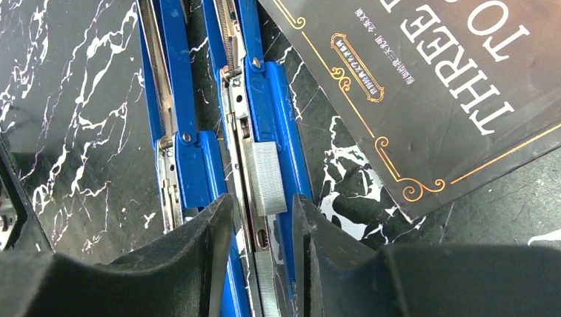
1. Work out whether pixel column 132, row 173 or pixel column 529, row 56 is the more distant one.
A) pixel column 529, row 56
B) pixel column 132, row 173
B
2. Work out whether pixel column 548, row 192 or pixel column 261, row 64 is the more distant one.
A) pixel column 261, row 64
B) pixel column 548, row 192
A
3. Work out whether pixel column 310, row 163 or pixel column 120, row 226 is the more distant one.
A) pixel column 120, row 226
B) pixel column 310, row 163
A
